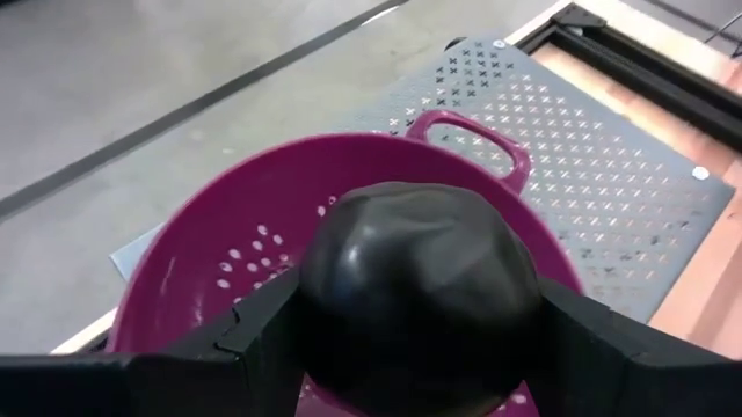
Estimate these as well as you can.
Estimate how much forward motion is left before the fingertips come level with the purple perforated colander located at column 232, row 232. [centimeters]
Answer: 4.8
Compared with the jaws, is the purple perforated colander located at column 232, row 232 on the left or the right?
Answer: left
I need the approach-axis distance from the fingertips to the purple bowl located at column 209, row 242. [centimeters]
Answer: 4.0
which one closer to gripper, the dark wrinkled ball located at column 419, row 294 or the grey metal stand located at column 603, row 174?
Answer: dark wrinkled ball
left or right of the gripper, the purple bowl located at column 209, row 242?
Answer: left
